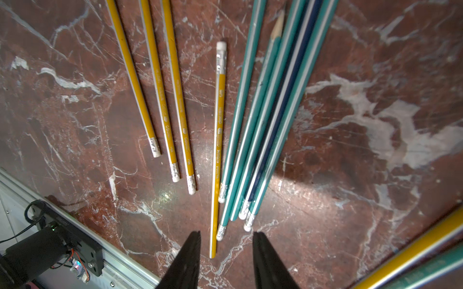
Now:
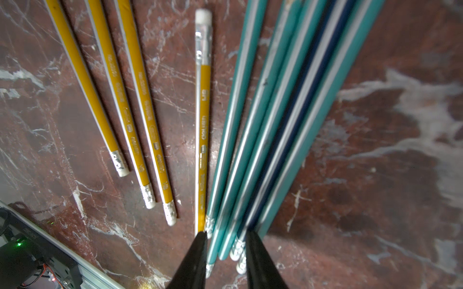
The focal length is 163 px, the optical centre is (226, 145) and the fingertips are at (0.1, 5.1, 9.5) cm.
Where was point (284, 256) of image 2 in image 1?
[278, 213]
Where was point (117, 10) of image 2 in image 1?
[166, 40]
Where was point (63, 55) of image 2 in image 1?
[120, 70]
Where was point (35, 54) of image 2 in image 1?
[98, 70]
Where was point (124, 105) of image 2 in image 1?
[163, 102]
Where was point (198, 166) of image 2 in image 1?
[216, 144]
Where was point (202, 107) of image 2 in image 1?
[219, 101]
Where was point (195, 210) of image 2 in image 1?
[212, 180]
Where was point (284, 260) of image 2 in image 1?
[278, 216]
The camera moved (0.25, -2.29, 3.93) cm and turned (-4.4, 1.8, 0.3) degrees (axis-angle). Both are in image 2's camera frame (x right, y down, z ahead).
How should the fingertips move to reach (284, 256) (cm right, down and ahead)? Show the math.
Same point in image 1: (278, 213)
Lens distortion: small
Without the rotation = (278, 213) rotated by (4.4, -1.8, -0.3) degrees = (271, 198)
Disparity in y = 198 − 256 = -58 px
Pixels from centre = 198 − 145 = 53 px
Depth = (focal length × move down − pixels from centre × move ahead) ÷ disparity = (163 × (-2.29) − 53 × 3.93) ÷ (-58) = (-373.27 − 208.29) ÷ (-58) = -581.56 ÷ (-58) = 10.0 cm
Right of the camera ≈ 3.6 cm
Down from the camera ≈ 6.4 cm
Offset = (right, down, depth) − fingertips = (3.6, 6.4, 10.0) − (0.1, 5.1, 9.5) = (3.5, 1.3, 0.5) cm
Is that point where the fingertips would close? maybe
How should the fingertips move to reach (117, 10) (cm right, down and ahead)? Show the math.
Same point in image 1: (166, 40)
Lens distortion: small
Without the rotation = (166, 40) rotated by (4.4, -1.8, -0.3) degrees = (156, 20)
Disparity in x = 156 − 117 = 39 px
Pixels from centre = 156 − 226 = -70 px
Depth = (focal length × move right − pixels from centre × move ahead) ÷ disparity = (163 × 0.25 − (-70) × 3.93) ÷ 39 = (40.75 − (-275.1)) ÷ 39 = 315.85 ÷ 39 = 8.1 cm
Right of the camera ≈ -5.4 cm
Down from the camera ≈ -6.3 cm
Offset = (right, down, depth) − fingertips = (-5.4, -6.3, 8.1) − (0.1, 5.1, 9.5) = (-5.5, -11.4, -1.4) cm
Is that point where the fingertips would close? no
